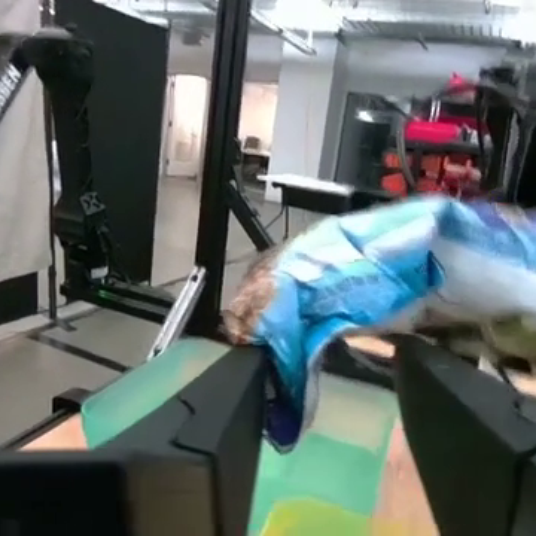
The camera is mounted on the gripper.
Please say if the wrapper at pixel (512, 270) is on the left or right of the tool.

I'd say right.

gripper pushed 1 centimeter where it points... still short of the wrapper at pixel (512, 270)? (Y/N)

Y.

